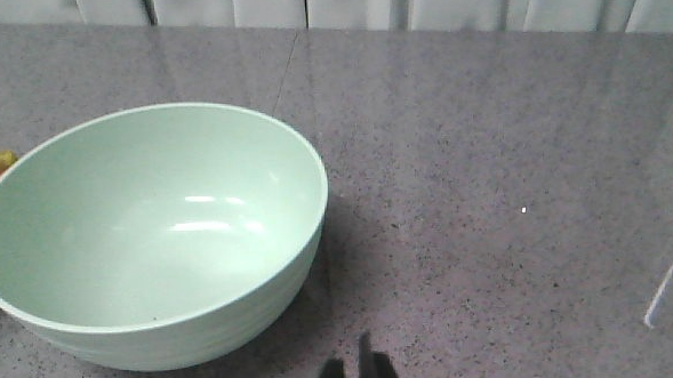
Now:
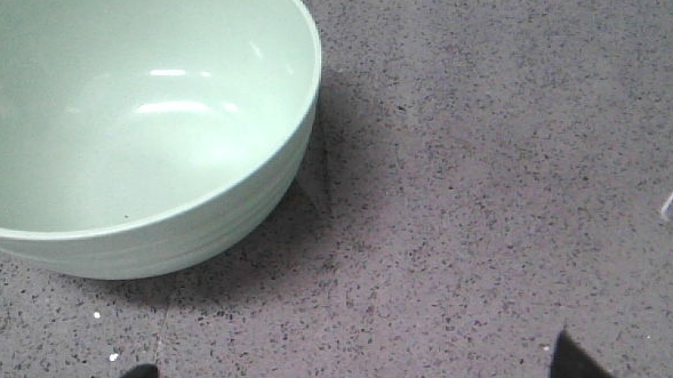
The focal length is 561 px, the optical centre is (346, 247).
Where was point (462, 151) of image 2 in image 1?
[447, 261]
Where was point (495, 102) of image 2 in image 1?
[475, 220]
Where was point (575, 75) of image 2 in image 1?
[543, 199]
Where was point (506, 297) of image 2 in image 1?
out of view
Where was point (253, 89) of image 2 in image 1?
[268, 211]
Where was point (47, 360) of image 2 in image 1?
out of view
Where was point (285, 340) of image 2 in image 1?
out of view
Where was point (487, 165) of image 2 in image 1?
[469, 273]
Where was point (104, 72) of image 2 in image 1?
[144, 198]
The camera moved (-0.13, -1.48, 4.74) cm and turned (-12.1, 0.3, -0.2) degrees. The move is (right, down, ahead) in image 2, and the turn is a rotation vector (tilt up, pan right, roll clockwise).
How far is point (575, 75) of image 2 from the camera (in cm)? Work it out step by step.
Same point in image 1: (543, 199)
Lens distortion: small
With the camera's turn undone = (543, 199) rotated by (12.1, -0.3, 0.2) degrees = (548, 77)
Shift in x = 548 − 575 = -27 px
Pixels from centre = 548 − 346 = 202 px
Depth = (focal length × move right − pixels from centre × move ahead) ÷ shift = (561 × (-0.13) − 202 × 4.74) ÷ (-27) = (-72.93 − 957.48) ÷ (-27) = -1030.41 ÷ (-27) = 38.2 cm
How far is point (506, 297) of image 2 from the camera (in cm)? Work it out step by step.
Same point in image 1: out of view, so can't triangulate
Depth by eye ≈ 29.9 cm
